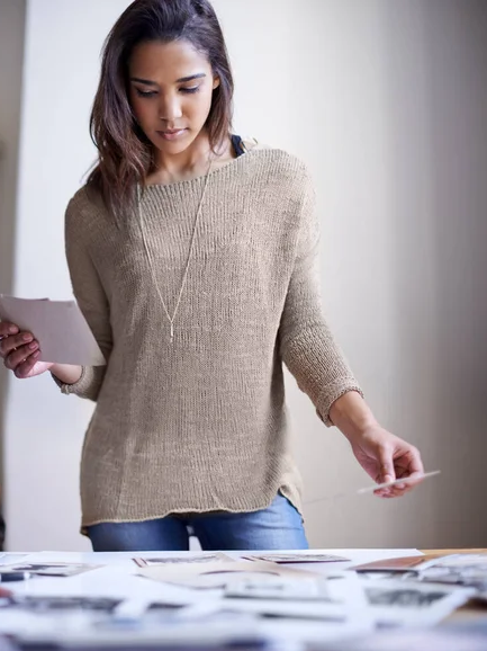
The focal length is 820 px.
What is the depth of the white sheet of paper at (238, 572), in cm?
74.6
